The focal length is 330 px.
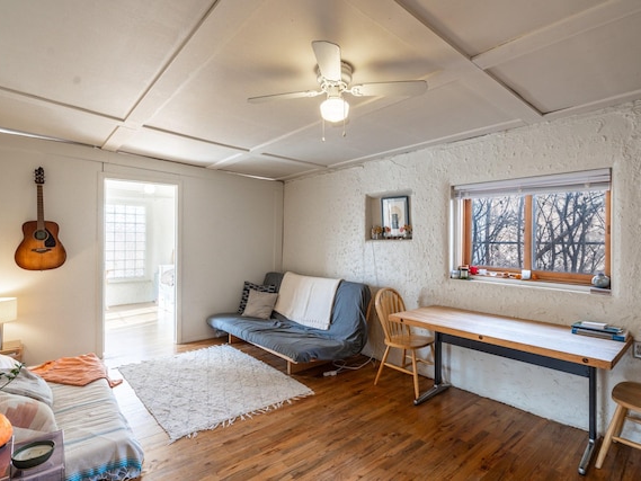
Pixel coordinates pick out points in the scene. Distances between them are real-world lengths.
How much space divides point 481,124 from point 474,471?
8.02ft

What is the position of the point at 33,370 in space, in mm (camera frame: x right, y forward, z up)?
(-2346, 2668, -1057)

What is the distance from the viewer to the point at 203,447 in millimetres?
2155

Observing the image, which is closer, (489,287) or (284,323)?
(489,287)

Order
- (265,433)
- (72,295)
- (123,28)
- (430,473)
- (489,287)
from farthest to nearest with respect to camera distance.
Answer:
(72,295) → (489,287) → (265,433) → (430,473) → (123,28)

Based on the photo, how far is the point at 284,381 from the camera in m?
3.16

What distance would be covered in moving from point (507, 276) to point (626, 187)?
1.11 meters

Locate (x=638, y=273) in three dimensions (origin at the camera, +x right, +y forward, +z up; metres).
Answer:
(2.11, 2.22, -0.22)

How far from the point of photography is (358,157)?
3.75 meters

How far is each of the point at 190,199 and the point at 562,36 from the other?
3.99 meters

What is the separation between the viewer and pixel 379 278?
379cm

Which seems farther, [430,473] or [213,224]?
[213,224]

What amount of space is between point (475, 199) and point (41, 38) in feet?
11.2

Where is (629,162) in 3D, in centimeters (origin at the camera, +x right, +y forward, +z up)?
(208, 225, 52)

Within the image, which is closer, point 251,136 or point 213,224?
point 251,136

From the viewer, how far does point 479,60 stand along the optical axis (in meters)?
1.74

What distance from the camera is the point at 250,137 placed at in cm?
310

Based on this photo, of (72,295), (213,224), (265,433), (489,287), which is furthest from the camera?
(213,224)

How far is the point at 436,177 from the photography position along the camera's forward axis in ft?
10.7

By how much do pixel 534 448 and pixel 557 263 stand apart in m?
1.47

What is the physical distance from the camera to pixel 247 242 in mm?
4885

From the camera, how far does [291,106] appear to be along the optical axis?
2.38 metres

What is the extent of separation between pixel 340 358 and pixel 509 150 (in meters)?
2.45
